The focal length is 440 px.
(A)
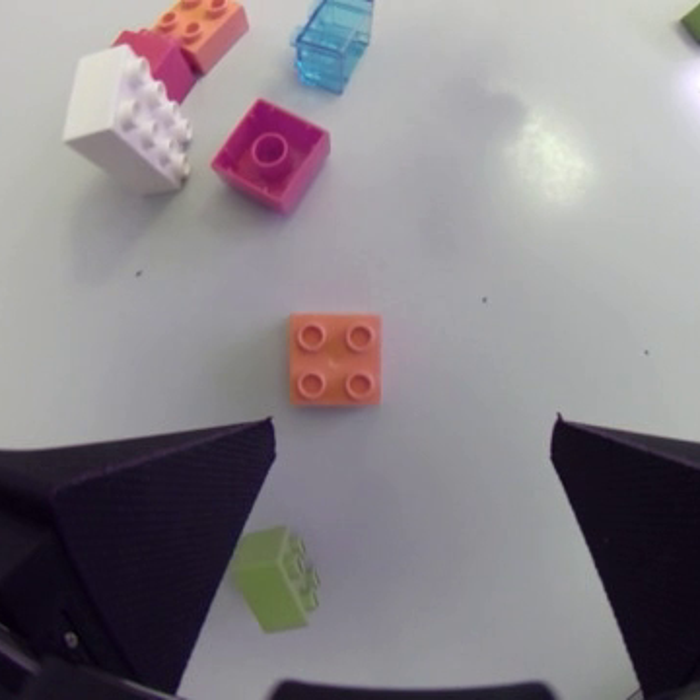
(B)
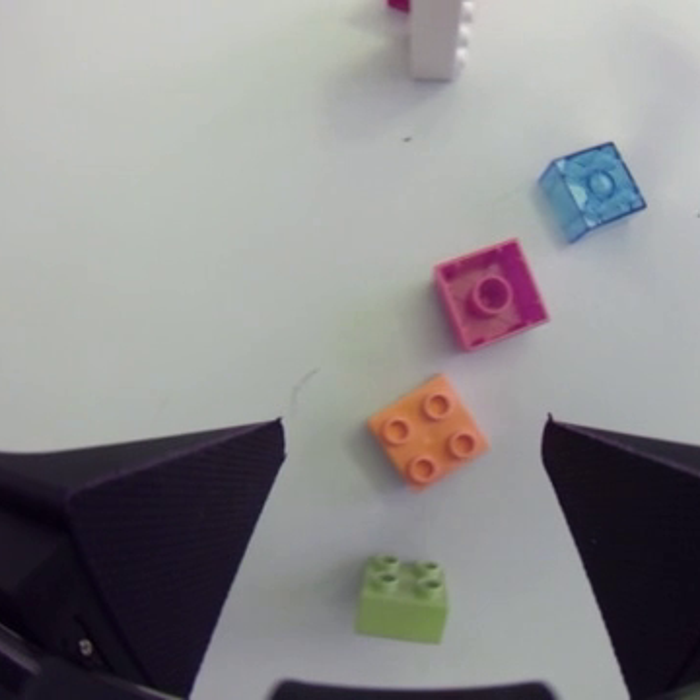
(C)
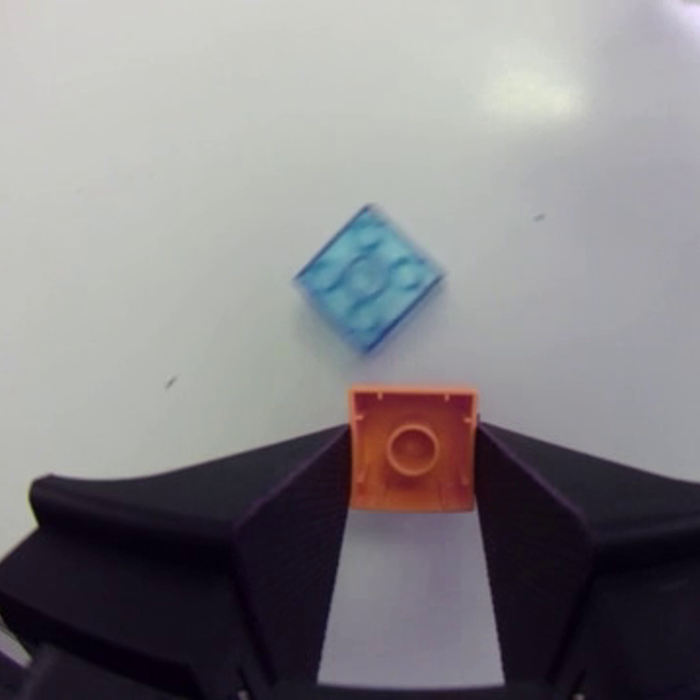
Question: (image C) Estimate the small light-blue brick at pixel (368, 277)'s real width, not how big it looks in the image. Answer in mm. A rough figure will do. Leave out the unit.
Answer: 33

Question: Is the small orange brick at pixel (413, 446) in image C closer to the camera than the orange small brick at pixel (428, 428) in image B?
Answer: Yes.

